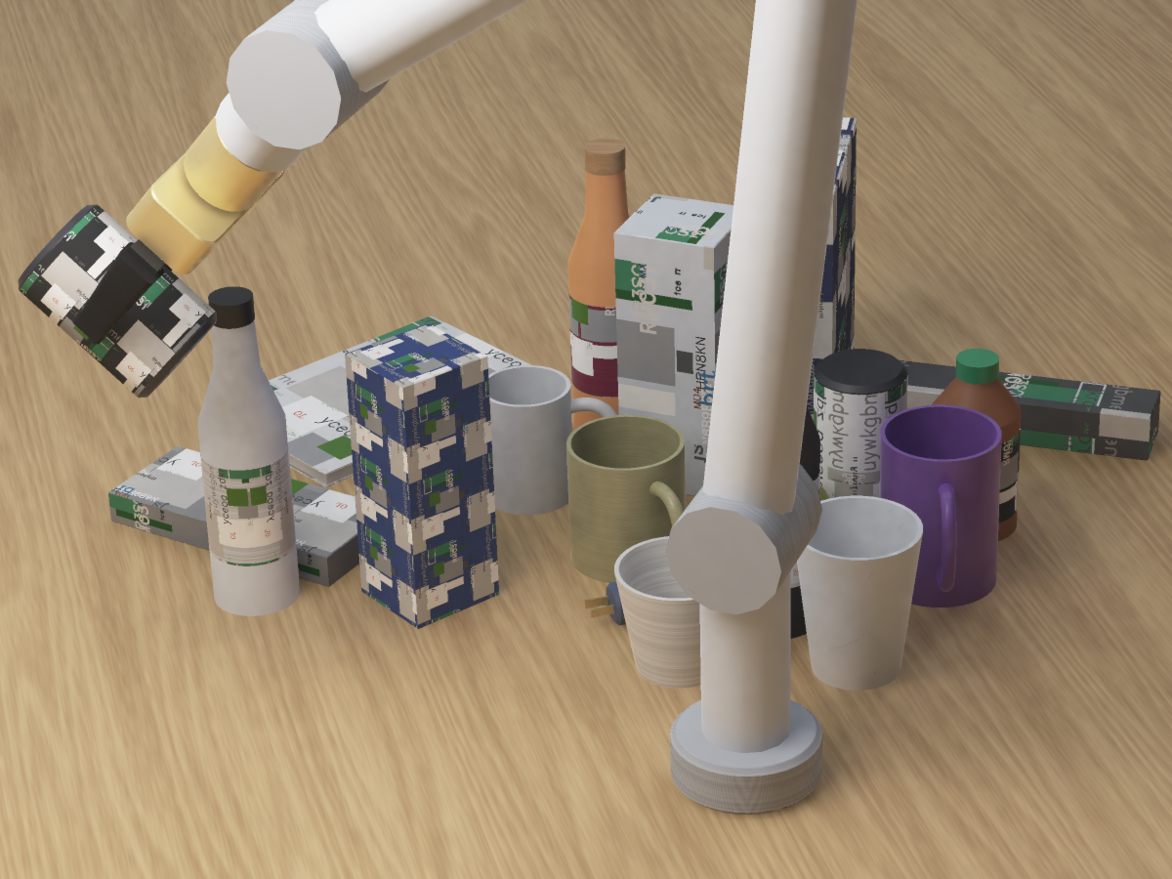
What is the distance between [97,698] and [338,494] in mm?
271

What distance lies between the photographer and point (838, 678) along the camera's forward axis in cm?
214.2

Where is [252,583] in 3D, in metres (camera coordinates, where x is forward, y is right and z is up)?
(2.238, -0.230, -0.099)

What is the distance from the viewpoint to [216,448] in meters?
2.19

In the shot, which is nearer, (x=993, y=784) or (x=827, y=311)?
(x=993, y=784)

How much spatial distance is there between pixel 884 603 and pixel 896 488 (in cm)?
12.6

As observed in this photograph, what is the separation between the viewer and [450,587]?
2.23 metres

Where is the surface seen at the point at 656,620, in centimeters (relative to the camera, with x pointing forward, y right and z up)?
(212.0, 4.6, -11.8)

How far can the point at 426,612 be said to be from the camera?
87.66 inches

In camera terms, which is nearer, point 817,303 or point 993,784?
point 817,303

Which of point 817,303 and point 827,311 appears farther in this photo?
point 827,311

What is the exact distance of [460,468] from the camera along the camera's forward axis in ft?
7.21

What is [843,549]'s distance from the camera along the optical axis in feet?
7.11

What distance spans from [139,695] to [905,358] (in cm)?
72.2

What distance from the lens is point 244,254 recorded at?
2.78 m

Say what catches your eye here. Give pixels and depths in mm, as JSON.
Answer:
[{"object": "cup", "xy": [859, 590], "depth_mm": 2096}]

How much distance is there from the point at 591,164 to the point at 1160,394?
0.49 metres

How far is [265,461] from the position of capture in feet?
7.21
